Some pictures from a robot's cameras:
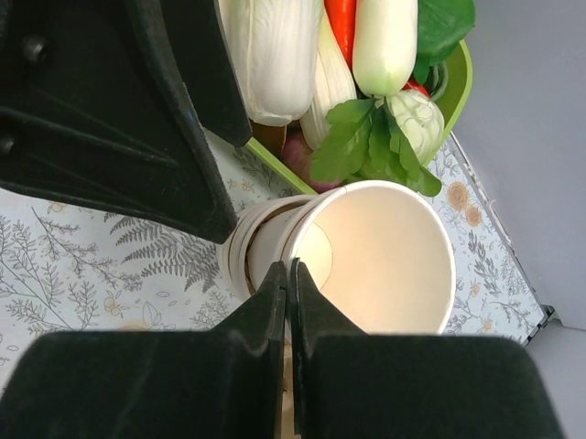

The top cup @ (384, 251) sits 19.4 cm from the camera.
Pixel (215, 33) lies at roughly 17.9 cm from the camera.
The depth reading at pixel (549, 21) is 35.6 cm.
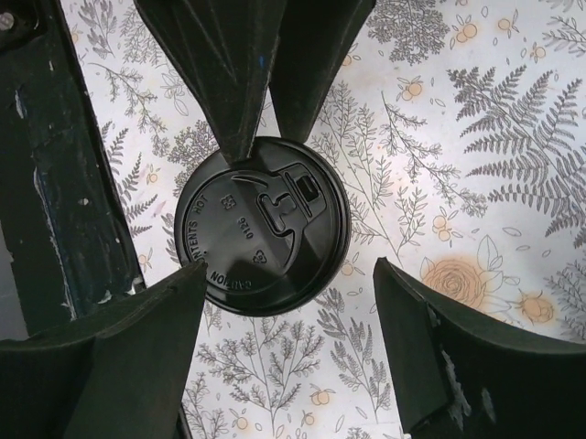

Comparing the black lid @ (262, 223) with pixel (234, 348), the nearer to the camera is the black lid @ (262, 223).
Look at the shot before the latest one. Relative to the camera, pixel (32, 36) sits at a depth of 8.6 cm.
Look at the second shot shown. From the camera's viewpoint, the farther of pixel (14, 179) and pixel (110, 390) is pixel (14, 179).
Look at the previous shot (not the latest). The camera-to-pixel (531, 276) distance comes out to 57.5 cm.
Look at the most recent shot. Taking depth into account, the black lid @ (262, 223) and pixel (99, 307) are 23.6 cm apart.
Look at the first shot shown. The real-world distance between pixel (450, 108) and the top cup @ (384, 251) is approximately 29.9 cm.
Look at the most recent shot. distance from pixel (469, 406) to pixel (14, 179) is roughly 43.1 cm
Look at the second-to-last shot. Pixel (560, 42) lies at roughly 36.0 cm from the camera.
